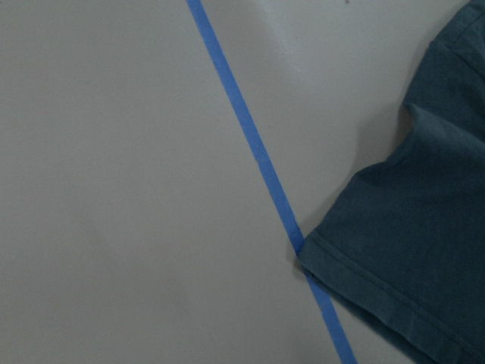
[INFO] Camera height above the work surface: 241mm.
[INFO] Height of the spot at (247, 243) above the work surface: 0mm.
